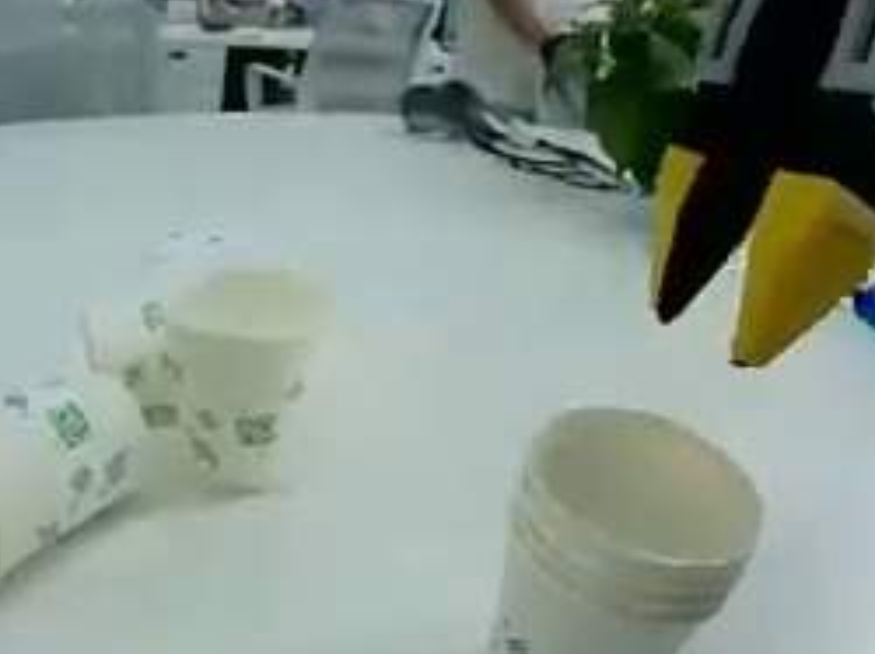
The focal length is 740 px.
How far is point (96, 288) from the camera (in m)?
0.491
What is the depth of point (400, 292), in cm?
55.7
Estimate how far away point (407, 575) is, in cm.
30.1
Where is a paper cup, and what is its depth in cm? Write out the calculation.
Pixel: (246, 323)
Endpoints: (246, 271), (246, 487)
Apparent span = 487 - 271 = 216 px
True span ≈ 9.8 cm
Distance from the camera = focal length · true span / apparent span = 740 · 9.8 / 216 = 33.6 cm
